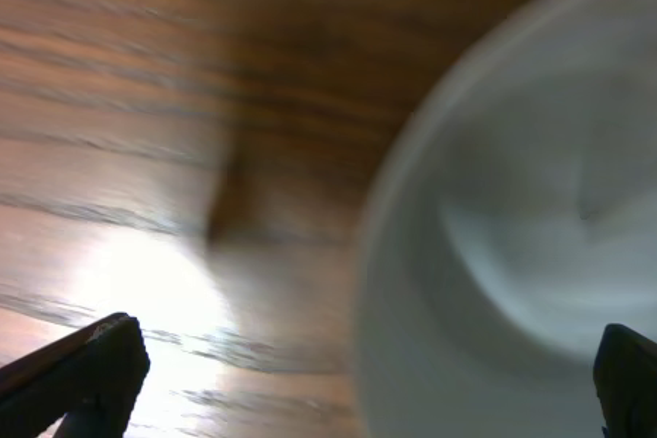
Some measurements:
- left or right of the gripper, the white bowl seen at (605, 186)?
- Right for the white bowl seen at (605, 186).
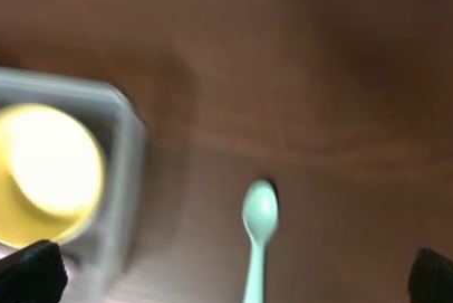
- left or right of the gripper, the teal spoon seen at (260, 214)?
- Right for the teal spoon seen at (260, 214).
